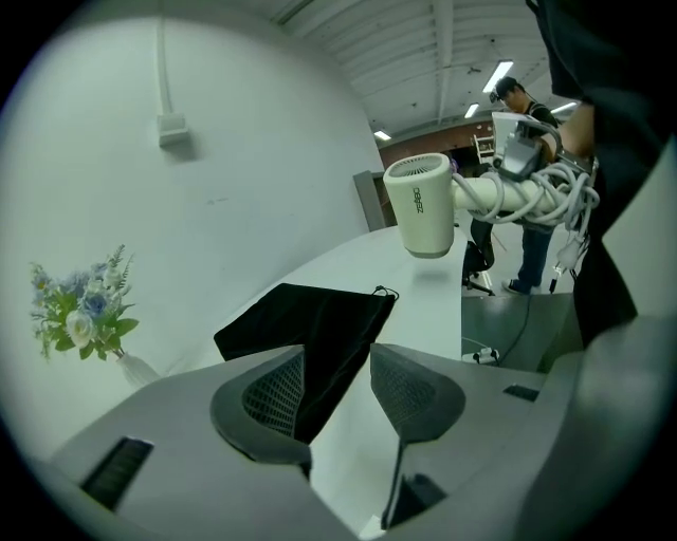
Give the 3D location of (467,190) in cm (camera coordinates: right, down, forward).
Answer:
(13.6, -8.3, 13.4)

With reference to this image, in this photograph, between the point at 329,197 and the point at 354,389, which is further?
the point at 329,197

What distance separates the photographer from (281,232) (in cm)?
61.9

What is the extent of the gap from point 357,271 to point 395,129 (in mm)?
4912

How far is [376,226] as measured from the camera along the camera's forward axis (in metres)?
1.264

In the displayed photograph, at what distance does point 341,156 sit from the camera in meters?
1.021

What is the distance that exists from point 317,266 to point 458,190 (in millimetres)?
469

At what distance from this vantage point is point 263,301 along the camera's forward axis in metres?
0.424

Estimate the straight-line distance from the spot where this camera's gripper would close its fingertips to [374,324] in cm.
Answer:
13.5

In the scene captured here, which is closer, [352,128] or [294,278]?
[294,278]

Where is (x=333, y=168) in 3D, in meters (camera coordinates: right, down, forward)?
(-0.033, -0.648, 0.939)

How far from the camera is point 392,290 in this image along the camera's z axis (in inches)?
11.71

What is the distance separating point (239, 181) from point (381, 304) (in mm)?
599

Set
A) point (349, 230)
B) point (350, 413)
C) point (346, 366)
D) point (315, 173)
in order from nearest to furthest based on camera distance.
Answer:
point (350, 413) < point (346, 366) < point (315, 173) < point (349, 230)

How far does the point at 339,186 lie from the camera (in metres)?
0.979

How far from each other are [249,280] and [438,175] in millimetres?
558

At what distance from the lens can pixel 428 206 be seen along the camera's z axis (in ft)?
0.490

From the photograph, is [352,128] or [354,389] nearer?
[354,389]

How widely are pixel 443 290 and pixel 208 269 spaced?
57.6 centimetres

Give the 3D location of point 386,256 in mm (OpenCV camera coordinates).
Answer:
(133, -33, 434)

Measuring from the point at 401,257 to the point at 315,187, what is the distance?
635 millimetres

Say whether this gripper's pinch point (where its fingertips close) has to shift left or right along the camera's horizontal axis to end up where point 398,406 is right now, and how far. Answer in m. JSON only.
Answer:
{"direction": "right", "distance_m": 0.031}

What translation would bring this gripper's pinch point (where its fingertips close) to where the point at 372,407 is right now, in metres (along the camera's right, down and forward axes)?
(0.028, 0.094, 0.025)

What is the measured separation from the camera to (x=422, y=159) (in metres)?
0.149

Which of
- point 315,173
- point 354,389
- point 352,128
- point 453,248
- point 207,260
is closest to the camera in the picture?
point 354,389

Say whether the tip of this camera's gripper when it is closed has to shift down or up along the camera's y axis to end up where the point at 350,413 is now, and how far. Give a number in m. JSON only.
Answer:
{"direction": "down", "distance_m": 0.104}

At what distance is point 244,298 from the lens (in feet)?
1.572
